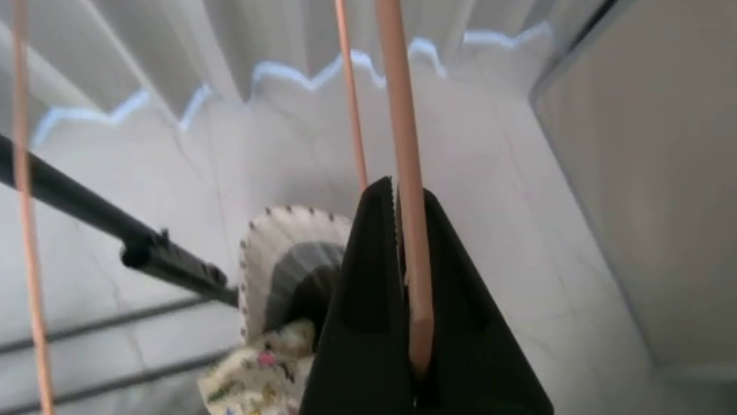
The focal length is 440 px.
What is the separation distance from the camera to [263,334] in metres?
0.707

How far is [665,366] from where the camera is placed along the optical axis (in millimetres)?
1072

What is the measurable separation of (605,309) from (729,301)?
289mm

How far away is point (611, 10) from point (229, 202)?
1.038 metres

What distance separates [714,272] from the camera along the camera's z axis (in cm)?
90.5

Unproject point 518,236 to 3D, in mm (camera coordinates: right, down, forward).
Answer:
(399, 76, 1184)

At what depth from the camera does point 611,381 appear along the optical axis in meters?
1.091

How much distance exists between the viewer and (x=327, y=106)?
125.7 centimetres

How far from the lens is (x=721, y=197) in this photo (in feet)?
2.834

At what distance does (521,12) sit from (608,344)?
935mm

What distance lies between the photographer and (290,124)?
1233 mm

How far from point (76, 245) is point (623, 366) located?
4.631 ft

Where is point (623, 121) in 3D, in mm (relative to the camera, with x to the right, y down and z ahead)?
(599, -202, 1041)

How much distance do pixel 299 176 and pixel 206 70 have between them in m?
0.365

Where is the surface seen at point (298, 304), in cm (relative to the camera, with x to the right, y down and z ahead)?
(-15.0, 20.3, 92.4)

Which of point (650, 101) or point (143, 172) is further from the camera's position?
point (143, 172)

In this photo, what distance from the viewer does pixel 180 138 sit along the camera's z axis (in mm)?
1195

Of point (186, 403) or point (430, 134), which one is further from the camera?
point (430, 134)

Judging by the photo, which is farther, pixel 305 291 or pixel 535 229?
pixel 535 229

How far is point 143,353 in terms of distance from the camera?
1.020m

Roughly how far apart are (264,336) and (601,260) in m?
0.941
